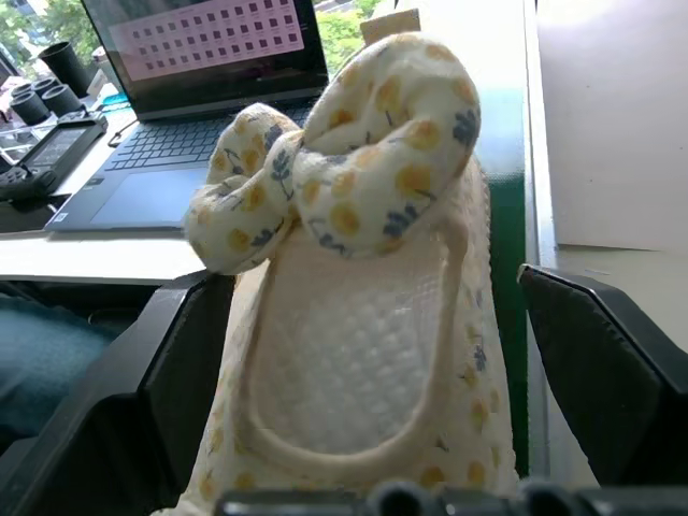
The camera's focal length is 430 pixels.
1. Can you see whether the point at column 628, row 467 or the point at column 103, row 41 is farther from the camera?
the point at column 103, row 41
2. What is the distance between the camera and the point at column 290, row 309? Round it. Say it as you would aloud.
ten centimetres
3. Estimate depth: the point at column 439, row 71. Round it. Say it as you would aloud.
seven centimetres
4. Check whether the distance from the camera to the point at column 455, row 259 exceeds 20 centimetres. True or false?
false
5. Where along the depth axis is the point at column 404, row 183, counting from the camera? Round it. Say it as you would aloud.
seven centimetres
6. From the point at column 439, row 71, how far is the point at column 628, row 467? Round it. Say it as you would aloud.
seven centimetres
